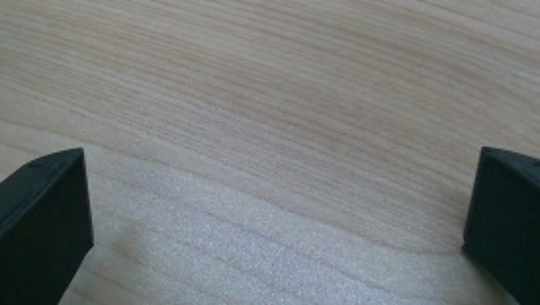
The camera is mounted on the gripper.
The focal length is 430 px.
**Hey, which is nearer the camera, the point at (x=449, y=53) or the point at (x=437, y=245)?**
The point at (x=437, y=245)

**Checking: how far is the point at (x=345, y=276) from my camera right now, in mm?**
101 mm

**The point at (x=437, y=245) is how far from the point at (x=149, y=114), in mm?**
84 mm

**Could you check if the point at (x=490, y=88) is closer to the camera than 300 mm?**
Yes

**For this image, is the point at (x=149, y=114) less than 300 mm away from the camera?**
Yes

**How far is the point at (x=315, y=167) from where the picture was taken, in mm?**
114 mm

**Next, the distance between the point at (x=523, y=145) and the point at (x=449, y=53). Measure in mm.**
33 mm

